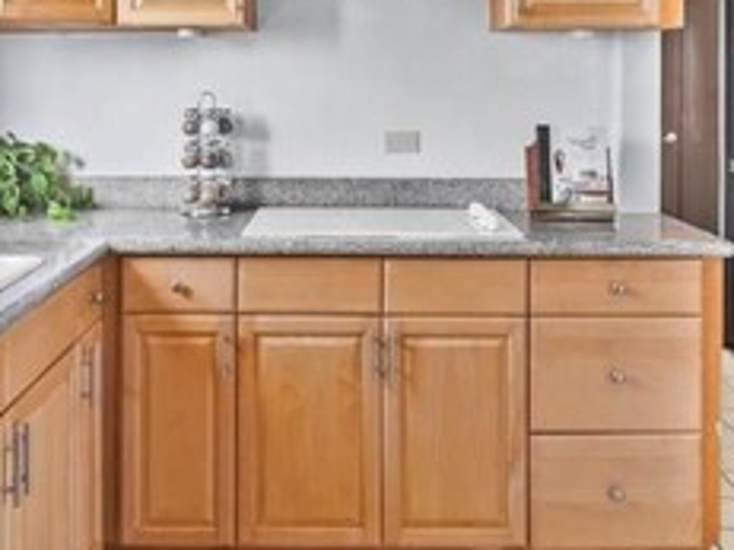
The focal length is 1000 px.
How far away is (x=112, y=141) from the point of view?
129 inches

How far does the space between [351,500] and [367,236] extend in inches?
28.2

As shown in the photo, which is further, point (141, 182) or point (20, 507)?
point (141, 182)

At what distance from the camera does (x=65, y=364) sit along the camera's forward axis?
7.61ft

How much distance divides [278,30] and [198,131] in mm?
438

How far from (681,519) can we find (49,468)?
167 centimetres

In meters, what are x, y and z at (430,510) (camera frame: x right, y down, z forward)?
(0.17, 0.62, 2.83)

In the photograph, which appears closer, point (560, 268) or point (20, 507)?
point (20, 507)

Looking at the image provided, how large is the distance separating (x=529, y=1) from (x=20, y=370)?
1762 millimetres

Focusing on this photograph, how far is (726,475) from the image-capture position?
3602 millimetres

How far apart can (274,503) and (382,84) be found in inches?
54.1

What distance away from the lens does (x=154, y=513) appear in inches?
110

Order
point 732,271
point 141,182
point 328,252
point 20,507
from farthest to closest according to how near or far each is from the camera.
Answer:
point 732,271
point 141,182
point 328,252
point 20,507

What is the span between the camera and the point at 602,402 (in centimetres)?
279

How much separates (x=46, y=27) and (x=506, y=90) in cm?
152

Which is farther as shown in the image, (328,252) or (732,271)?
(732,271)

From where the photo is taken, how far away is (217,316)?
8.91 feet

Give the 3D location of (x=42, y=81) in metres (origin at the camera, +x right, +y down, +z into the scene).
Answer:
(-1.08, -0.65, 3.23)

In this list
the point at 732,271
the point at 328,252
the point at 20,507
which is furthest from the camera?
the point at 732,271

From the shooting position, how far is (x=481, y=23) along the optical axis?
327 cm

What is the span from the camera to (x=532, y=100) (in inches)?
131

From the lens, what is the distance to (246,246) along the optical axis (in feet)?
8.69

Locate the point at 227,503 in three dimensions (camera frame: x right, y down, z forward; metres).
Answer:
(-0.38, 0.60, 2.81)
